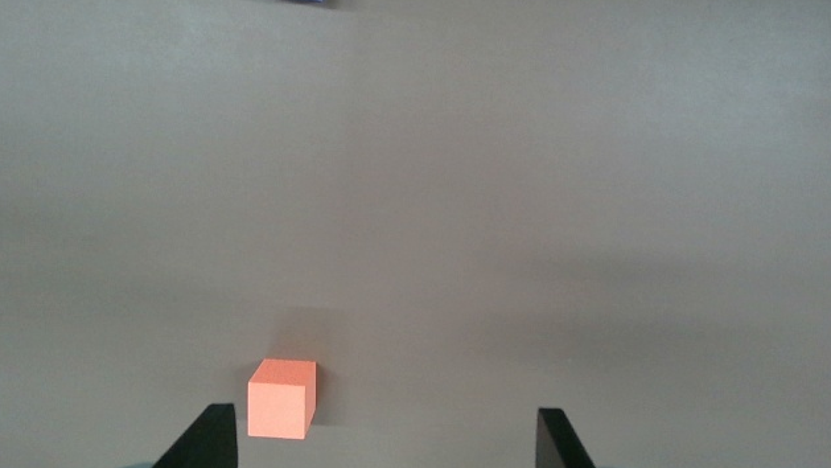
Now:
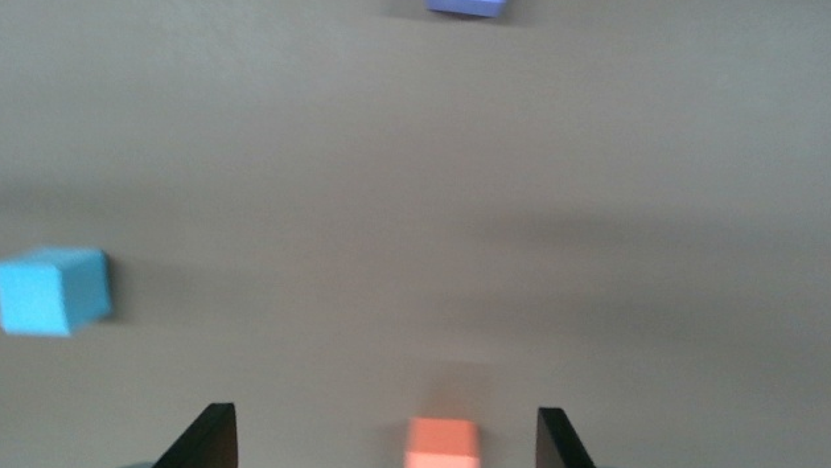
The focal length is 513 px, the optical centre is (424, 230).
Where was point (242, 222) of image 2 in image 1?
[104, 176]
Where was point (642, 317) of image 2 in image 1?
[460, 268]
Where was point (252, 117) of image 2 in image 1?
[113, 81]
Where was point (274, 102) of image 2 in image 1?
[132, 68]
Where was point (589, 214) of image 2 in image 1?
[410, 175]
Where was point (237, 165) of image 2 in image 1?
[99, 124]
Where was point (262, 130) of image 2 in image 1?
[122, 93]
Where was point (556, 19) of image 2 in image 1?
[375, 5]
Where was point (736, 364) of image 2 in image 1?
[543, 311]
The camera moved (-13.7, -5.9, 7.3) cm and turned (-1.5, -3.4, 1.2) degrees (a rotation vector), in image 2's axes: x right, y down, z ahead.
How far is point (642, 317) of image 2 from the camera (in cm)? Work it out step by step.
In image 1: (460, 268)
Lens distortion: small
Corrected for the turn = (460, 268) rotated by (1.5, 3.4, -1.2) degrees = (491, 254)
Disparity in x = 491 - 642 = -151 px
Pixels from centre = 491 - 424 = 67 px
Depth = (focal length * move right - pixels from centre * move ahead) / disparity = (513 * (-13.7) - 67 * 7.3) / (-151) = (-7028.1 - 489.1) / (-151) = -7517.2 / (-151) = 49.8 cm
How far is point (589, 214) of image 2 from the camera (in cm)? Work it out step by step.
In image 1: (410, 175)
Lens distortion: small
Corrected for the turn = (410, 175) rotated by (1.5, 3.4, -1.2) degrees = (439, 161)
Disparity in x = 439 - 589 = -150 px
Pixels from centre = 439 - 424 = 15 px
Depth = (focal length * move right - pixels from centre * move ahead) / disparity = (513 * (-13.7) - 15 * 7.3) / (-150) = (-7028.1 - 109.5) / (-150) = -7137.6 / (-150) = 47.6 cm
